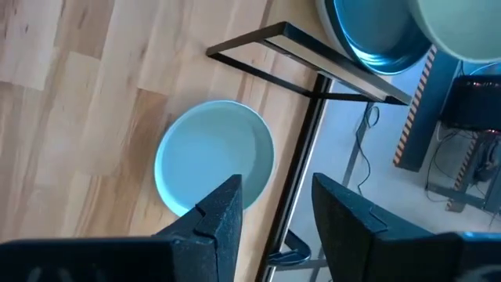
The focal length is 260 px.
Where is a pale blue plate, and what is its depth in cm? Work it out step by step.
Pixel: (216, 145)
Edges: (155, 163), (273, 149)
Apparent span = √((273 - 155)² + (163 - 149)²) = 119 px
Actual span ≈ 18.3 cm
Depth = focal length · actual span / apparent span = 260 · 18.3 / 119 = 40.0 cm
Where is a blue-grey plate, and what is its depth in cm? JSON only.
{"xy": [374, 30], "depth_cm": 26.3}
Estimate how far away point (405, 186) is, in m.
2.42
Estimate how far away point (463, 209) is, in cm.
315.8
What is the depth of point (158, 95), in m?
0.33
